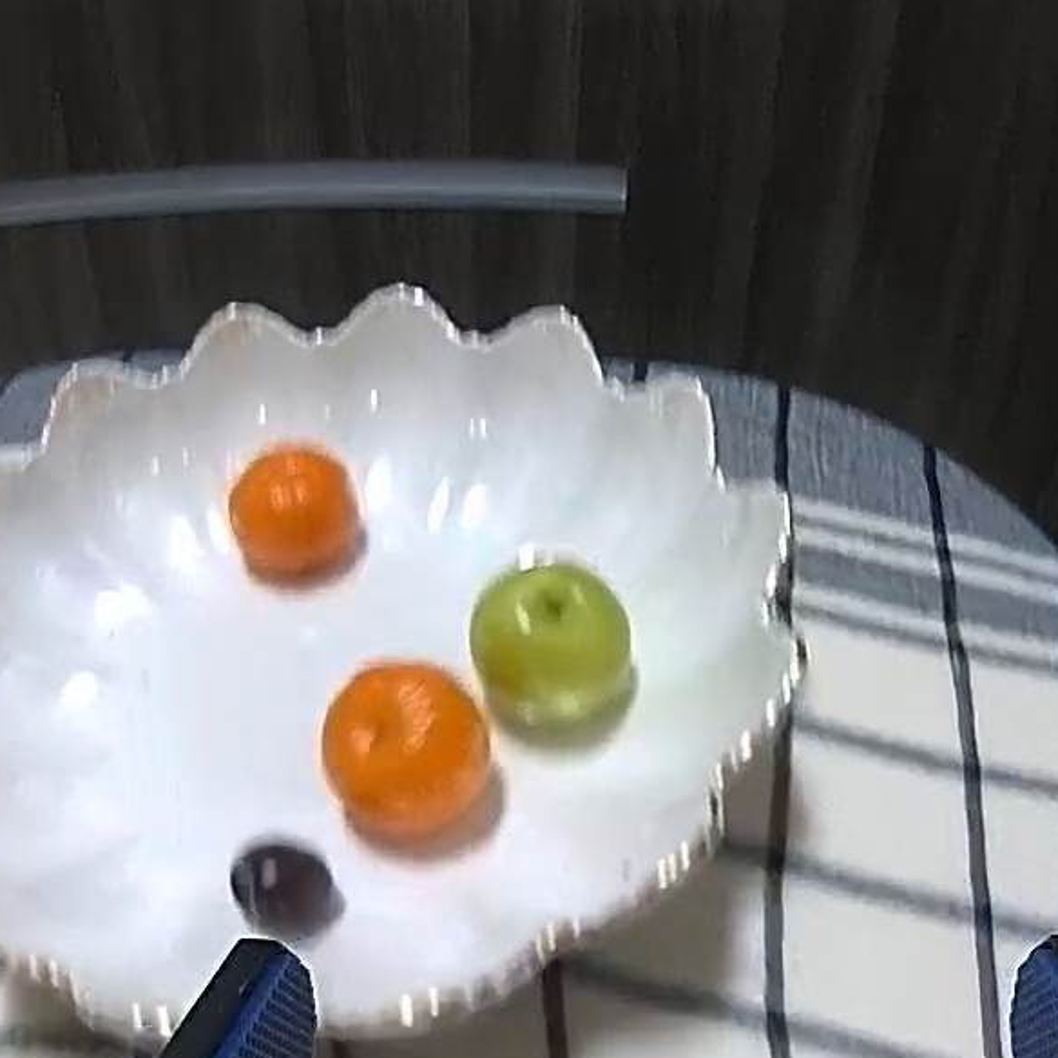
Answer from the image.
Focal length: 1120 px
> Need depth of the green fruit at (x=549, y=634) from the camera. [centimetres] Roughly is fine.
Estimated at 32 centimetres.
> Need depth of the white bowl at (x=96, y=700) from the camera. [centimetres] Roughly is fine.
Estimated at 34 centimetres.
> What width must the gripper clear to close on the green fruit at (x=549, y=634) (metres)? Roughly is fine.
About 0.05 metres.
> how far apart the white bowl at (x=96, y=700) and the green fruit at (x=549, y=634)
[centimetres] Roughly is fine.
roughly 16 centimetres
